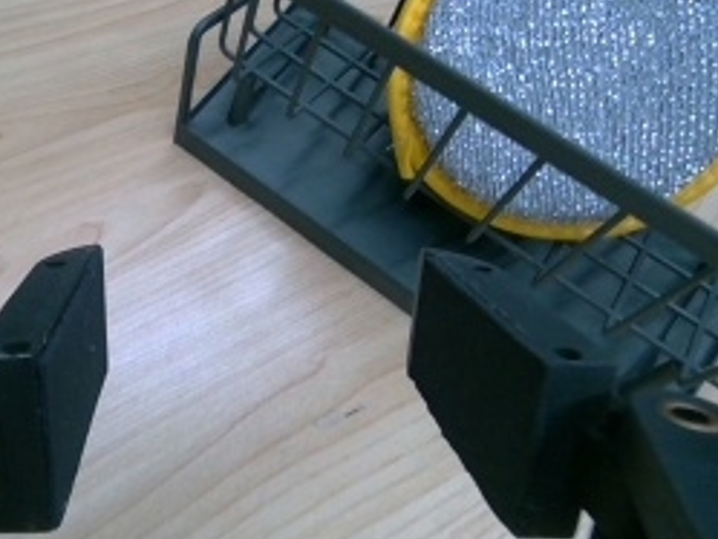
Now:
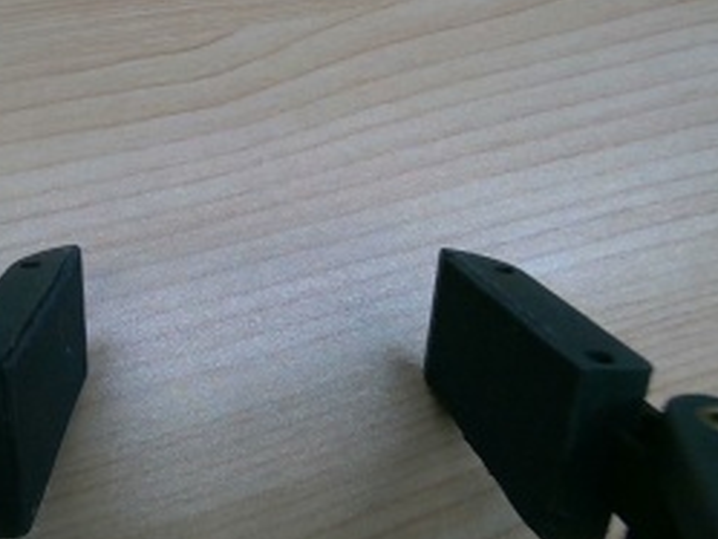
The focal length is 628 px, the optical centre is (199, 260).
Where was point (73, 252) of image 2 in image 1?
on the gripper
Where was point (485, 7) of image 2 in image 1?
[119, 496]
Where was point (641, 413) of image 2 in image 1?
on the gripper
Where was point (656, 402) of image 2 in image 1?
on the gripper
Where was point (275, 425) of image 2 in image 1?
out of view
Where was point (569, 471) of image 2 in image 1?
on the gripper
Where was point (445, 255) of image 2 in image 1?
on the gripper
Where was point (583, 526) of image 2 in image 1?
on the gripper
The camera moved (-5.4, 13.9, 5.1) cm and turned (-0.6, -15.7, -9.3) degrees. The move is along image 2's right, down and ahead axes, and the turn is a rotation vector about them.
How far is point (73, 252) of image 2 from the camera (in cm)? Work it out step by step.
In image 1: it moves with the camera, so can't triangulate
Estimated depth ≈ 9.1 cm
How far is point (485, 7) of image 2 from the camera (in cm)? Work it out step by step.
In image 1: (119, 496)
Lens distortion: small
Corrected for the turn = (119, 496) rotated by (0.6, 15.7, 9.3) degrees = (255, 485)
Shift in y = 485 - 7 = 478 px
Pixels from centre = 485 - 260 = 225 px
Depth = (focal length · move down - pixels from centre · move ahead) / shift = (628 · 13.9 - 225 · 5.1) / 478 = (8729.2 - 1147.5) / 478 = 7581.7 / 478 = 15.9 cm
